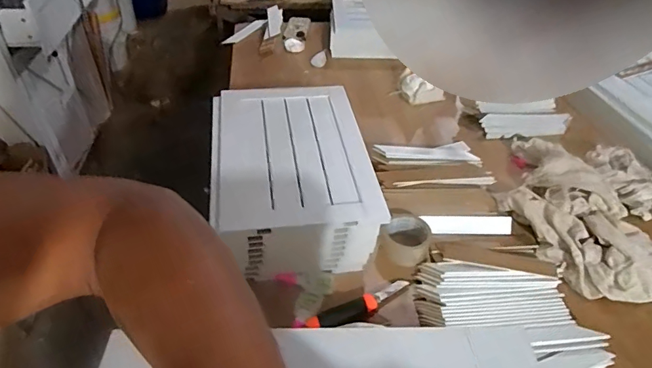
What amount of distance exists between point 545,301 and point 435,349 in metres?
0.575

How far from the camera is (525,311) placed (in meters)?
0.759

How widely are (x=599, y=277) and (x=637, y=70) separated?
0.754 m

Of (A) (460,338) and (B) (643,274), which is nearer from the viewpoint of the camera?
(A) (460,338)

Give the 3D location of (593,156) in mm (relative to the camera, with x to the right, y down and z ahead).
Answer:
(612, -62, 1028)

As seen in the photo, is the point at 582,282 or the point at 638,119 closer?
the point at 582,282

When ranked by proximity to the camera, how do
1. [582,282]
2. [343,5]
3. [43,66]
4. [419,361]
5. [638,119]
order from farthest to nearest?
[43,66] → [343,5] → [638,119] → [582,282] → [419,361]

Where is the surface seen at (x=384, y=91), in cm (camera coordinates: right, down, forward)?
(16.7, -26.6, 129.4)

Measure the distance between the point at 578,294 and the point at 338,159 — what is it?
0.489m

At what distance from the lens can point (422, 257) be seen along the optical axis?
32.51 inches

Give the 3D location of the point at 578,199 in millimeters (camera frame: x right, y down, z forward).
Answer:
(498, 30, 884)

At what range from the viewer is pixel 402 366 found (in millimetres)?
285

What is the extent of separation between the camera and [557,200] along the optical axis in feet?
2.916

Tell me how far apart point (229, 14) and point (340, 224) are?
2.137 m

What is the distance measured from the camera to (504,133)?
1.161 meters

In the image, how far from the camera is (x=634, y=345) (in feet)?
2.397

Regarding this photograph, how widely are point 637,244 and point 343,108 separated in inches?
24.61

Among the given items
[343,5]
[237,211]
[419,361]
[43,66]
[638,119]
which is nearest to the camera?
[419,361]

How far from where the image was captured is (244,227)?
0.700 m

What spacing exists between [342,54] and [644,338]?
108.7 cm

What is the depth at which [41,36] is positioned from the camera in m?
1.802

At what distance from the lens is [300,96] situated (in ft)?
3.348

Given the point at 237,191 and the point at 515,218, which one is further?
the point at 515,218
